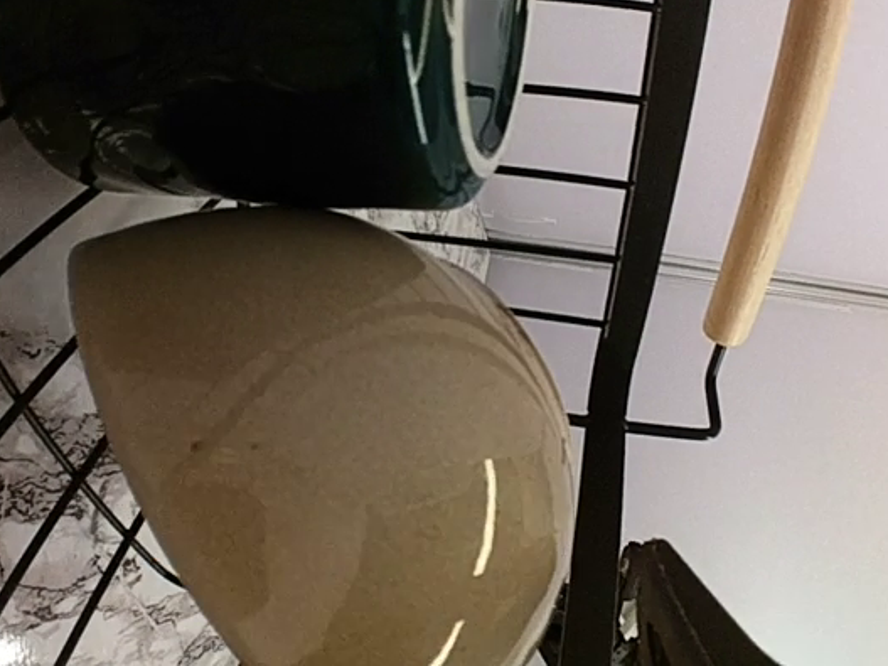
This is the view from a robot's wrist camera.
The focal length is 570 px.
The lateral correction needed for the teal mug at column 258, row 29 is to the left.
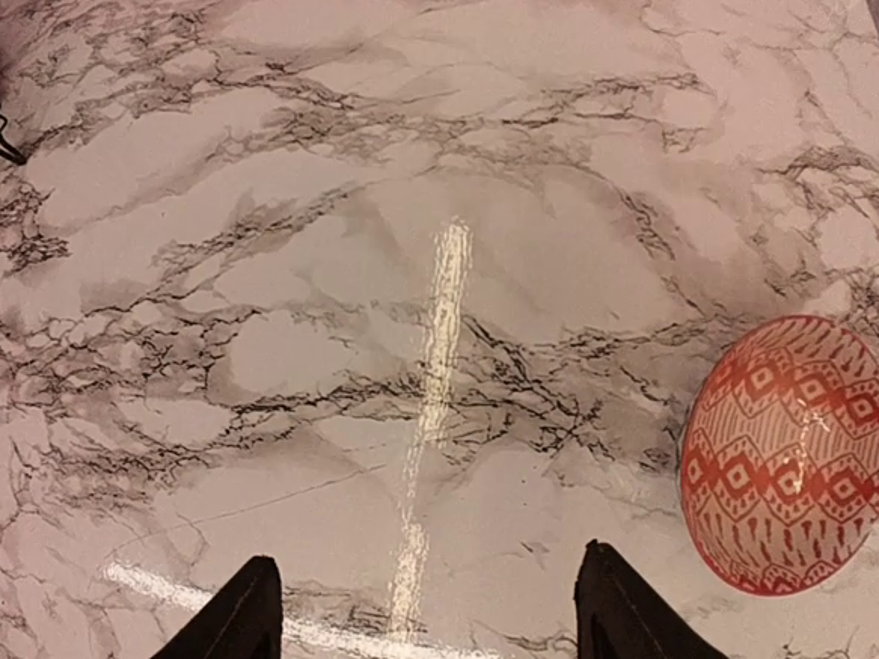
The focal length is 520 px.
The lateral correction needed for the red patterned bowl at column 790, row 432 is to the right.
